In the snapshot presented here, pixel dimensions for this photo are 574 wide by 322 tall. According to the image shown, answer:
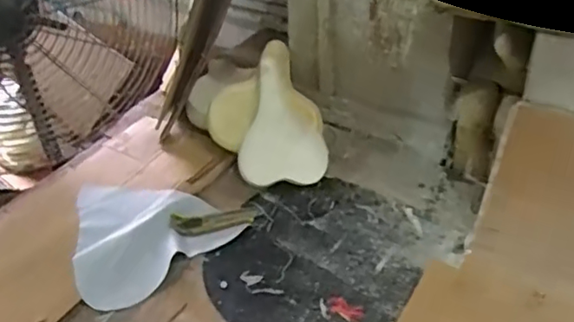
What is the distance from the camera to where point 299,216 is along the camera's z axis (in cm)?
100.5

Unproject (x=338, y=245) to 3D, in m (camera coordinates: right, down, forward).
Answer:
(0.084, 0.137, 0.955)

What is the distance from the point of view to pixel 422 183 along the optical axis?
105.6cm

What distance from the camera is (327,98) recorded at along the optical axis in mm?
1198

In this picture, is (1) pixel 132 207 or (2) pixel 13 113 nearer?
(1) pixel 132 207

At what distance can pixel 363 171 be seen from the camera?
108.3cm

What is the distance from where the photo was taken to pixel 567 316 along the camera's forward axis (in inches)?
31.79

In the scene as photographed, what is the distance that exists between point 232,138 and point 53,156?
522 millimetres

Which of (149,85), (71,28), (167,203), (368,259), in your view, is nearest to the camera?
(368,259)

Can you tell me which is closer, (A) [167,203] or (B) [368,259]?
(B) [368,259]

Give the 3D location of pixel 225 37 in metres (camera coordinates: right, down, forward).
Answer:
(-0.173, -0.350, 1.661)

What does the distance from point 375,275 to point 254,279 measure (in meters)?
0.19

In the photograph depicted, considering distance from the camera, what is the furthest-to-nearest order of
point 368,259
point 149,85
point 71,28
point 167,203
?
point 149,85 → point 71,28 → point 167,203 → point 368,259

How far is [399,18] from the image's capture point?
103.2 centimetres

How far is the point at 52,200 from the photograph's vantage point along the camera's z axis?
1.05 metres

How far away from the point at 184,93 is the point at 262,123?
0.18 meters

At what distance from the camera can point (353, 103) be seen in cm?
118.4

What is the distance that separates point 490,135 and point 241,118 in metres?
0.46

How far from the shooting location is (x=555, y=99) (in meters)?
0.83

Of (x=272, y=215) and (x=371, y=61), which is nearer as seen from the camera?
(x=272, y=215)

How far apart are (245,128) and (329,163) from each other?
0.554ft

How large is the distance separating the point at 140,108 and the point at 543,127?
0.84 meters

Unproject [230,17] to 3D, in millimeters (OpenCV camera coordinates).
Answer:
(-160, -404, 1652)
